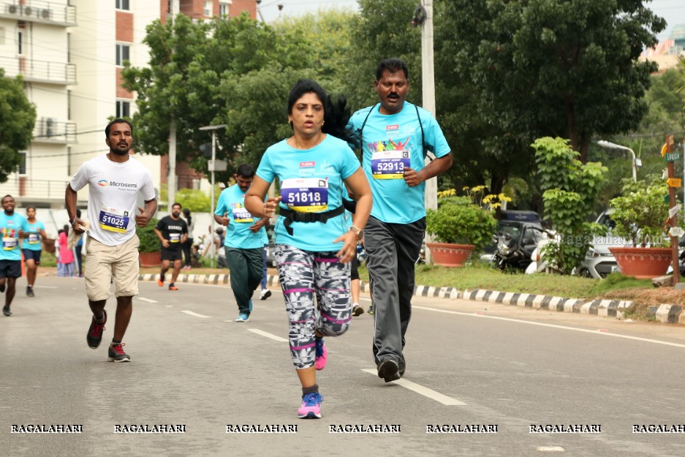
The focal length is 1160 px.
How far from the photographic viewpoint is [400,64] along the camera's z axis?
27.6ft

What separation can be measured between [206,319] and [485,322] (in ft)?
12.1

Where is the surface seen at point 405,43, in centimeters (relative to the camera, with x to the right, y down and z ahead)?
(223, -657, 4131)

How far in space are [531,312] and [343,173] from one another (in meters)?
11.5

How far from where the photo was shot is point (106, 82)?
65102mm

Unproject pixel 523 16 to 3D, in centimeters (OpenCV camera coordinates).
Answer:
(499, -584, 3208)

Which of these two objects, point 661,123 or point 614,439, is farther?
point 661,123

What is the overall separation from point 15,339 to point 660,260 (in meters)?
10.4

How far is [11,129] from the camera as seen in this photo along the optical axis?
51987 millimetres

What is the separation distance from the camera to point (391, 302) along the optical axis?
8.10 m

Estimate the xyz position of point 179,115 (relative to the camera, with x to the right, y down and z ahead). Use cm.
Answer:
(-756, -522, 5362)

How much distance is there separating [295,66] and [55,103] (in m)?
17.5

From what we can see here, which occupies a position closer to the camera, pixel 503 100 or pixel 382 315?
pixel 382 315

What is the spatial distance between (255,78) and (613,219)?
101 ft

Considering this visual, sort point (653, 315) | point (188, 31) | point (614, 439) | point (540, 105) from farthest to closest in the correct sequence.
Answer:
point (188, 31) → point (540, 105) → point (653, 315) → point (614, 439)

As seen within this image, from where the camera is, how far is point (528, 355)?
10632 mm

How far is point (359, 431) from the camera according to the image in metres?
6.43

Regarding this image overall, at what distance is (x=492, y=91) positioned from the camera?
34899mm

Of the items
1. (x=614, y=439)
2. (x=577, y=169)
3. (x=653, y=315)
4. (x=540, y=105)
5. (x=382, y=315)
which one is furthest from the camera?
(x=540, y=105)

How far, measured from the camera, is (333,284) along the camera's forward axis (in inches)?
272

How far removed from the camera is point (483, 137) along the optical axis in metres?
40.2

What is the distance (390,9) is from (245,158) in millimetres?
11080

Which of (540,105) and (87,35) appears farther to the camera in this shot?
(87,35)
